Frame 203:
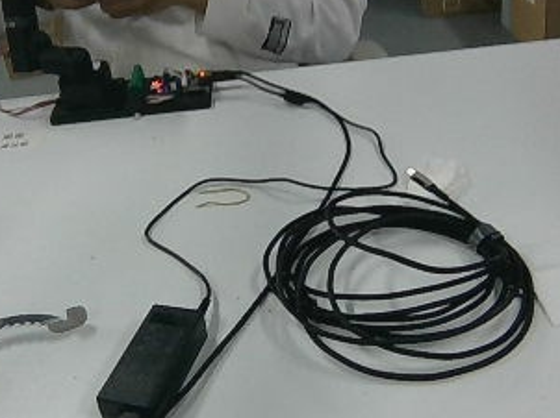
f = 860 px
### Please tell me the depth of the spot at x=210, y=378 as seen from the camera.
That's 0.669 metres.

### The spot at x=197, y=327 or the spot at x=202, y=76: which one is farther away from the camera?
The spot at x=202, y=76 is further away.

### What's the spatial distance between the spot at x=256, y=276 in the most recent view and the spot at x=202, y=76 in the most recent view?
Around 0.388 metres.

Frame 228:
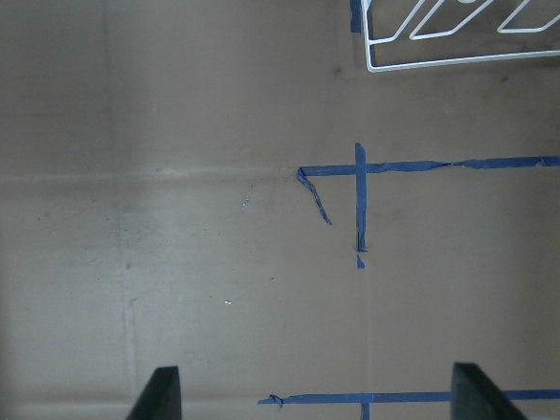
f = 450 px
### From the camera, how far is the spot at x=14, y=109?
It's 0.462 metres away.

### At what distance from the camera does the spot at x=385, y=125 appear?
0.447 metres, roughly.

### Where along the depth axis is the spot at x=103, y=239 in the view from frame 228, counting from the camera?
Somewhere near 0.467 metres.

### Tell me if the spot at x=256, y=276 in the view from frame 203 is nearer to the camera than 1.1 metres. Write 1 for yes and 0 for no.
1

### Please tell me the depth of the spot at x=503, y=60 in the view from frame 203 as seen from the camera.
Roughly 1.054 metres.

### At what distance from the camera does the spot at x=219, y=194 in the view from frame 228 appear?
The spot at x=219, y=194 in the view from frame 228 sits about 0.459 metres away.

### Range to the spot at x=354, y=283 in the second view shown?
About 0.459 metres.

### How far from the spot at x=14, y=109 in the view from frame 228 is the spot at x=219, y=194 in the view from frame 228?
Approximately 0.232 metres.

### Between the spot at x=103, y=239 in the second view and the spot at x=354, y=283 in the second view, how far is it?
I get 0.266 metres.

